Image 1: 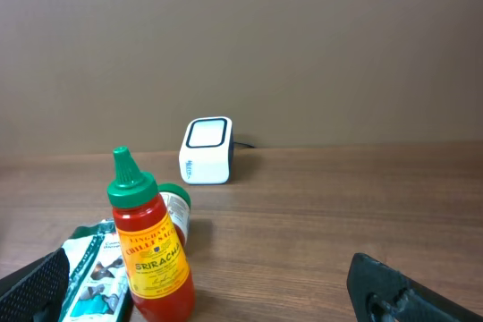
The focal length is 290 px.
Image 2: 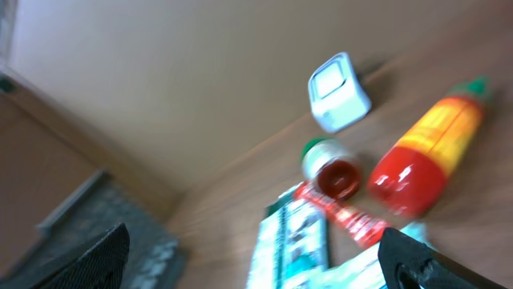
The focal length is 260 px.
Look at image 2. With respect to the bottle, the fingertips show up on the left side of the frame.
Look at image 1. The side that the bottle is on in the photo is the left.
